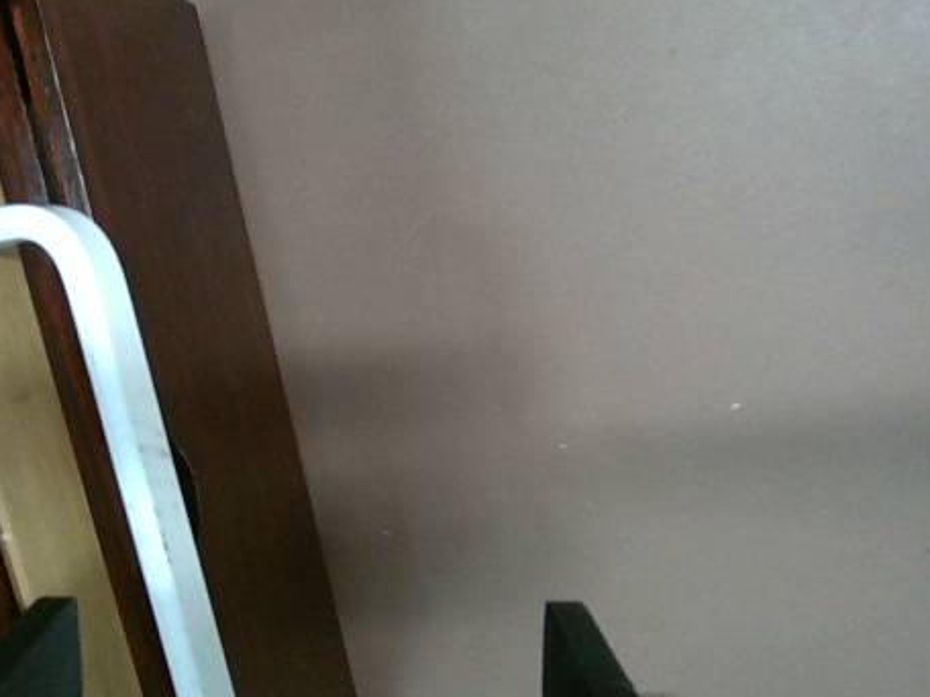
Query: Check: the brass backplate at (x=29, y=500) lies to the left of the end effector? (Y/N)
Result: Y
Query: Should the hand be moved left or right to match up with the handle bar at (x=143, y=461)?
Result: left
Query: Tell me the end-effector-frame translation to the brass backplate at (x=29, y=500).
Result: left by 2.6 inches / up by 1.0 inches / forward by 0.7 inches
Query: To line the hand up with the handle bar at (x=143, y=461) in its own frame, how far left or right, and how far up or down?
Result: left by 1.5 inches / up by 1.4 inches
